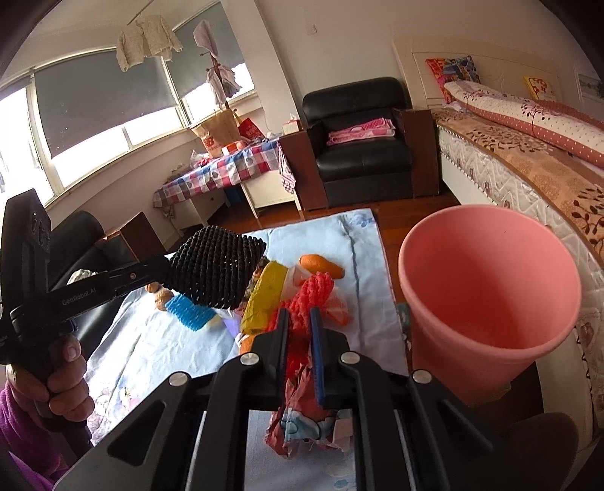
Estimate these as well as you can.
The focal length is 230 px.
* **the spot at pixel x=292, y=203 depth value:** 1.8m.
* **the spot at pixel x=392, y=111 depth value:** 1.3m.
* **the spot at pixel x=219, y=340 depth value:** 0.3m.
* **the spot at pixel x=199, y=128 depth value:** 1.6m.
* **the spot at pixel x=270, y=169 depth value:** 1.5m.
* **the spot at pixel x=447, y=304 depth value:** 0.3m.
